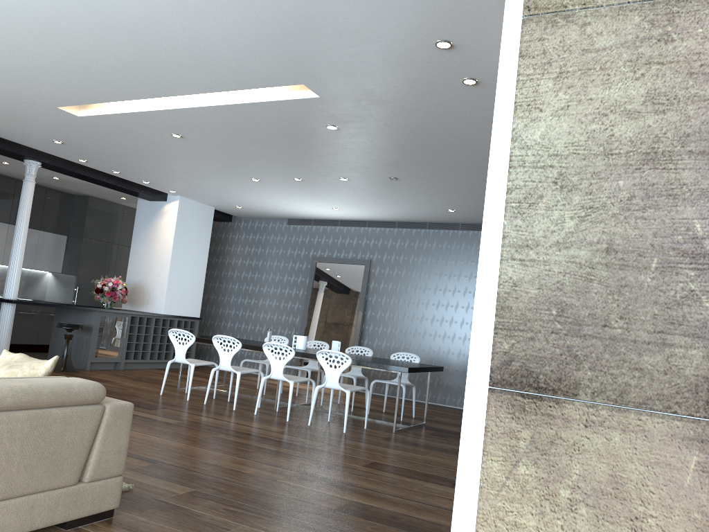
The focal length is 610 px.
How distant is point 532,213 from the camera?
62.6 inches

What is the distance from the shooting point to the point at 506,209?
1.62 metres

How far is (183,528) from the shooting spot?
3127mm

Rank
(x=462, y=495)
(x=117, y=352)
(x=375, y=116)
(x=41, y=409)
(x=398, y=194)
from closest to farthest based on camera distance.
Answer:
(x=462, y=495), (x=41, y=409), (x=375, y=116), (x=398, y=194), (x=117, y=352)

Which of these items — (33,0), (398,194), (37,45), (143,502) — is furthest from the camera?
(398,194)

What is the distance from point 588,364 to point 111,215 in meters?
12.0

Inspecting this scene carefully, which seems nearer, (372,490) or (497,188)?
(497,188)

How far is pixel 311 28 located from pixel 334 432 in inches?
159

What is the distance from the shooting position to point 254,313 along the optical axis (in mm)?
11802

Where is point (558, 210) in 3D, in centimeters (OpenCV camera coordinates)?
(52, -14, 156)

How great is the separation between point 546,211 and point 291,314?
10.0 metres

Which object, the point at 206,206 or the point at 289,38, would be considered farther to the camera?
the point at 206,206

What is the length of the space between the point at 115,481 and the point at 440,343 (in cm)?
740

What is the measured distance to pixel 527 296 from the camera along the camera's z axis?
1567 mm

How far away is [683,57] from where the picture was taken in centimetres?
148

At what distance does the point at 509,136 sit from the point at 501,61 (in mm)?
339

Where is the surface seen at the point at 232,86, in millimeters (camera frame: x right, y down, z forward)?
(-1034, -1514, 5194)

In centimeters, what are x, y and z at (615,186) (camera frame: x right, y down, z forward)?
(64, -19, 151)

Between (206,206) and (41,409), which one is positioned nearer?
(41,409)

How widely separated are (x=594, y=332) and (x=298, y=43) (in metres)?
3.37

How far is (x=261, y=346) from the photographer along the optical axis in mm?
7700

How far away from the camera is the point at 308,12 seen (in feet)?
12.4

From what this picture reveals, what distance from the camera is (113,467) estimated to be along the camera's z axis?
3.12 meters
